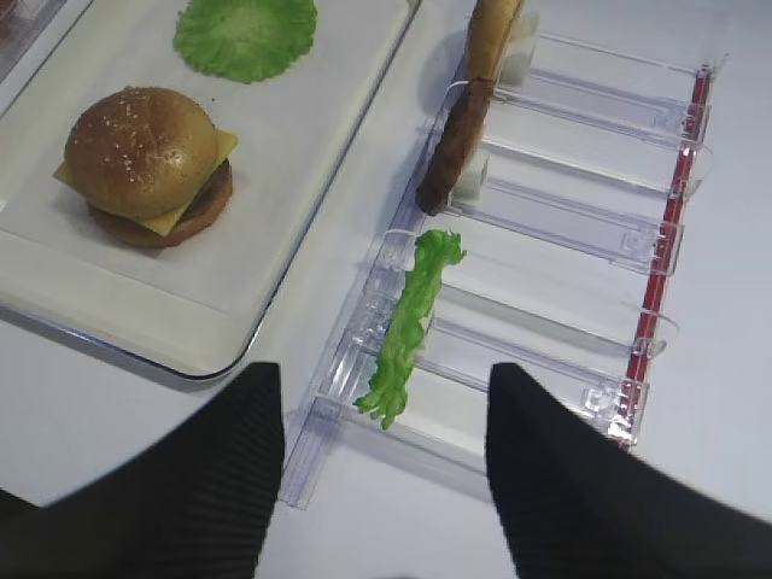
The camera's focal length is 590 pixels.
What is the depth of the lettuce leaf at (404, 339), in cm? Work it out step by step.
True size: about 10.3 cm
Edge pixels: (373, 418), (447, 231)
Size in the image = sqrt((447 - 373)^2 + (418 - 231)^2) = 201 px
Distance = focal length * true size / size in the image = 590 * 10.3 / 201 = 30.2 cm
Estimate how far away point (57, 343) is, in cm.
38.2
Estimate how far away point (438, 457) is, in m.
0.345
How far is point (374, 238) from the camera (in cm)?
40.7
